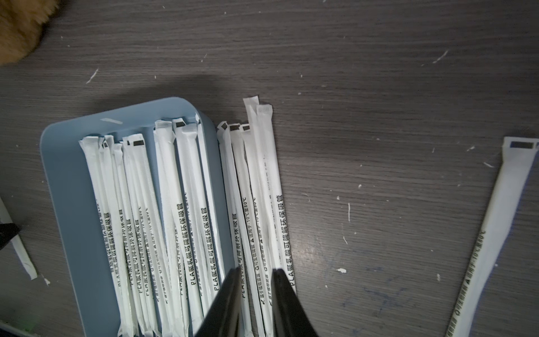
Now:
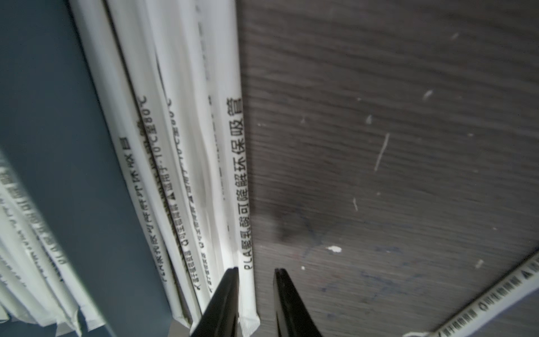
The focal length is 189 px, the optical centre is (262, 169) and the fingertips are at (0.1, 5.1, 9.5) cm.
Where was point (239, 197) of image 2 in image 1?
[284, 238]
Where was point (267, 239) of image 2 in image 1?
[302, 266]
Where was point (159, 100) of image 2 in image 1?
[249, 197]
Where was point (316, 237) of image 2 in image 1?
[329, 263]
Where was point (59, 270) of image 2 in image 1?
[188, 291]
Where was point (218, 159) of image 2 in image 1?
[273, 220]
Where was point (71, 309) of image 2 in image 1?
[186, 322]
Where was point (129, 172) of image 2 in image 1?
[234, 229]
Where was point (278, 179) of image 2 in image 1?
[303, 229]
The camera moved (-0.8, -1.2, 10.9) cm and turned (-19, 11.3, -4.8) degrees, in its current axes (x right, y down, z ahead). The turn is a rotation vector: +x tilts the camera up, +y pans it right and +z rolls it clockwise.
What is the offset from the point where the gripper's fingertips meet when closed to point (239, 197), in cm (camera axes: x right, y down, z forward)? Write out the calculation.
Same point in image 1: (284, 238)
Lens distortion: small, but non-square pixels can throw off triangulation
Estimated depth ~ 9.4 cm
Right of the camera = (x - centre x) * depth / focal length = (239 - 262) * 9.4 / 189 = -1.1 cm
Down from the camera = (y - centre y) * depth / focal length = (197 - 169) * 9.4 / 189 = 1.4 cm
From the fingertips = (right, down, depth) - fingertips = (-1.1, 1.4, 9.4) - (0.1, 5.1, 9.5) = (-1.2, -3.7, -0.1) cm
Between the fingers? no
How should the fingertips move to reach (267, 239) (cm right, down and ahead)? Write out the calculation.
Same point in image 1: (302, 266)
Lens distortion: small, but non-square pixels can throw off triangulation
Estimated depth ~ 10.8 cm
Right of the camera ~ 0.3 cm
Down from the camera ~ 3.8 cm
From the fingertips = (right, down, depth) - fingertips = (0.3, 3.8, 10.8) - (0.1, 5.1, 9.5) = (0.2, -1.3, 1.3) cm
Between the fingers? no
